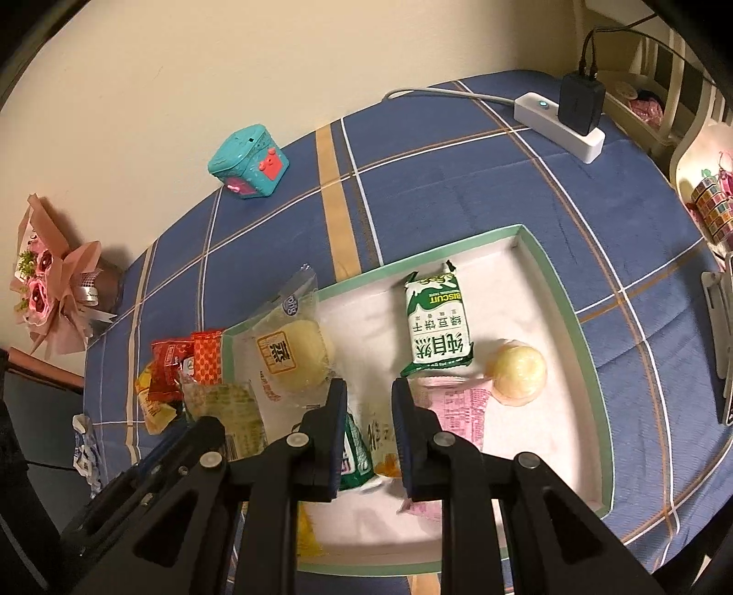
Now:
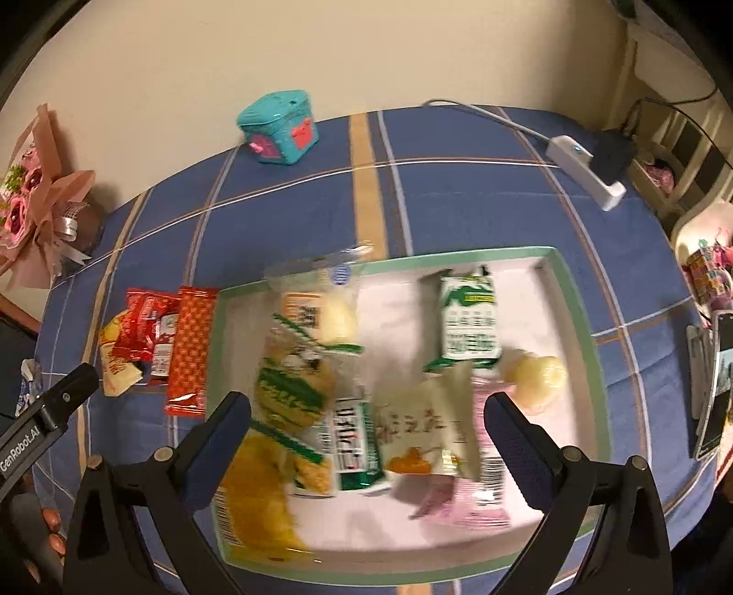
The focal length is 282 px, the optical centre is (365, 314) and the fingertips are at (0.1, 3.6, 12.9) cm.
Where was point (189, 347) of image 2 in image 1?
[207, 383]
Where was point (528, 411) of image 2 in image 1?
[514, 402]
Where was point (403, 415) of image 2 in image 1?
[382, 424]
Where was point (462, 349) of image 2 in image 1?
[431, 352]
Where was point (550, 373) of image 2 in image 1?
[524, 365]
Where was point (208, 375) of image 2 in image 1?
[224, 406]
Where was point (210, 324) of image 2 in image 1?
[220, 361]
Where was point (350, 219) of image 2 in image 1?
[325, 240]
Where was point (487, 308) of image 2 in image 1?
[452, 306]
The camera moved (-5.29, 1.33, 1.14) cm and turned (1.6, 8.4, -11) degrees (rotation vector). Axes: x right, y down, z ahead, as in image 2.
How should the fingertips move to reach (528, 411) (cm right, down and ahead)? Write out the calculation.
Match in image 1: (514, 402)
Lens distortion: too large to triangulate
Depth by eye ≈ 16.9 cm
Right of the camera ≈ 11.8 cm
Down from the camera ≈ 6.9 cm
Offset = (right, down, depth) - fingertips = (11.8, 6.9, 16.9) - (0.1, 3.6, 12.9) = (11.7, 3.3, 4.0) cm
Would the fingertips close on that exact spot? no
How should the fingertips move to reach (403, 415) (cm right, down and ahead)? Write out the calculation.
Match in image 1: (382, 424)
Lens distortion: small
With the camera's turn undone = (382, 424) rotated by (-1.6, -8.4, 11) degrees = (318, 431)
Shift in x = 318 - 403 = -85 px
Pixels from centre = 318 - 365 = -47 px
Depth = (focal length · move right - pixels from centre · move ahead) / shift = (282 · (-5.29) - (-47) · 1.14) / (-85) = (-1491.78 - (-53.58)) / (-85) = -1438.2 / (-85) = 16.9 cm
Right of the camera ≈ 2.4 cm
Down from the camera ≈ 6.4 cm
Offset = (right, down, depth) - fingertips = (2.4, 6.4, 16.9) - (0.1, 3.6, 12.9) = (2.3, 2.8, 4.0) cm
Would the fingertips close on that exact spot? no
